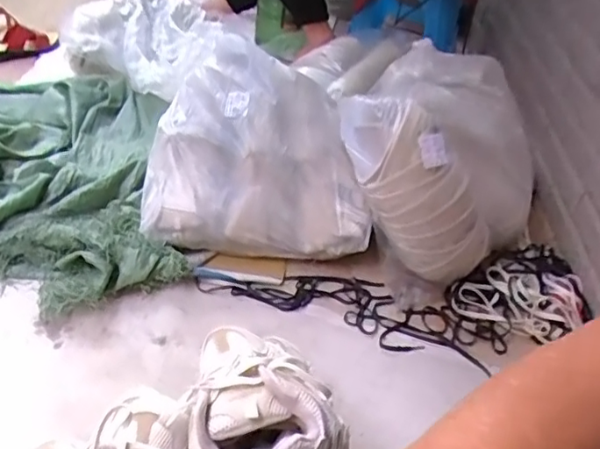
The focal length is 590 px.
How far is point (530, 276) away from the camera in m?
1.072

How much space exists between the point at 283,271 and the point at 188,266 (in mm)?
175

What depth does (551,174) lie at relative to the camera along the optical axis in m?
1.202

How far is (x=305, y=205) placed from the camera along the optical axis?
3.491 ft

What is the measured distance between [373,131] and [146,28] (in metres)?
0.929

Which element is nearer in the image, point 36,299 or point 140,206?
point 36,299

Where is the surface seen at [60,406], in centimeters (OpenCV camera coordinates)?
(-33.7, 25.6, 82.5)

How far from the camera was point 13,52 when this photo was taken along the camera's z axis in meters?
1.767

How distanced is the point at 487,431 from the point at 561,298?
0.865 meters

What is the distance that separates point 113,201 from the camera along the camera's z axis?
3.676 feet

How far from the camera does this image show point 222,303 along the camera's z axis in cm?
100.1

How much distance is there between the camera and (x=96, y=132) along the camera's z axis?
1.382m

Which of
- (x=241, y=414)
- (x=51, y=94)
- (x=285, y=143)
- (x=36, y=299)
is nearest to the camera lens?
(x=241, y=414)

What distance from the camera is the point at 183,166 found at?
1.047 meters

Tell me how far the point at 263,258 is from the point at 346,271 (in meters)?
0.155

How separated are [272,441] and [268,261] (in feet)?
1.706

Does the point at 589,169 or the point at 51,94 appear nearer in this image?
the point at 589,169

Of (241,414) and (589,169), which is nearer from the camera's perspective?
(241,414)

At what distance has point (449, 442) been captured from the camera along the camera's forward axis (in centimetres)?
23.0

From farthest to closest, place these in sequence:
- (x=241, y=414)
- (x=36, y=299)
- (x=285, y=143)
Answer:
(x=285, y=143)
(x=36, y=299)
(x=241, y=414)

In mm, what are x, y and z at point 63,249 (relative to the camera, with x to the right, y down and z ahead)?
(-413, 44, 1026)

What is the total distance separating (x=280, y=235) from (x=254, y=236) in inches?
1.81

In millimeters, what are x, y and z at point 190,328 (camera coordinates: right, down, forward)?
(-178, 169, 955)
